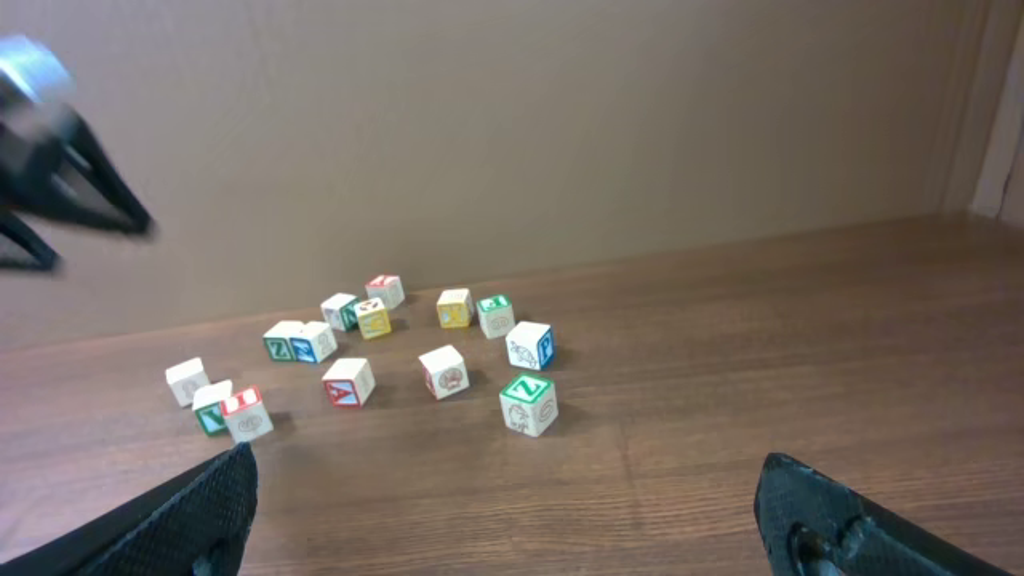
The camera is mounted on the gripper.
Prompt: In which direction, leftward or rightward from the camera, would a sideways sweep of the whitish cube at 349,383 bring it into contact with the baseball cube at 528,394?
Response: Rightward

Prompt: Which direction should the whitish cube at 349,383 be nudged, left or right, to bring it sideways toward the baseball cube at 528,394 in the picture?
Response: Right

